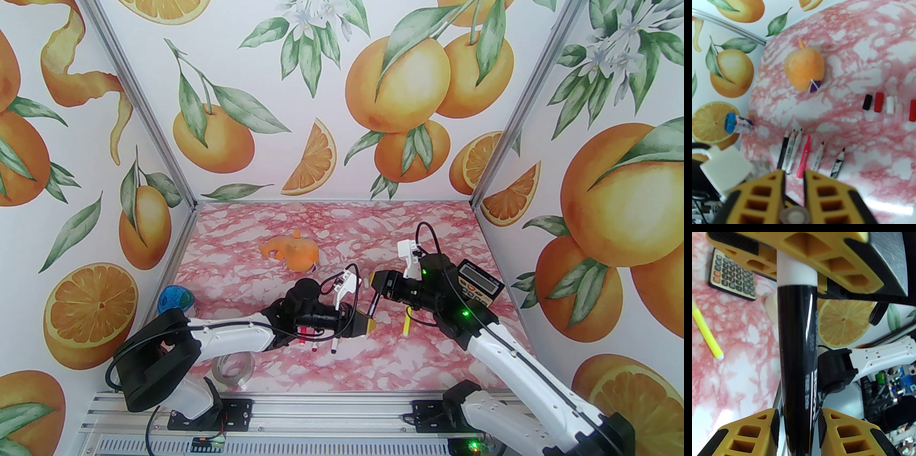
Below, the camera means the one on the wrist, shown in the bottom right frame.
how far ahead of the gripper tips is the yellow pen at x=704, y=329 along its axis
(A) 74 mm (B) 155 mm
(B)
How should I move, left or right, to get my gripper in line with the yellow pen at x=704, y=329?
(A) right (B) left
(B)
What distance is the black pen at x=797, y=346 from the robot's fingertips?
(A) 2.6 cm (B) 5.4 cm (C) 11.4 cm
(B)
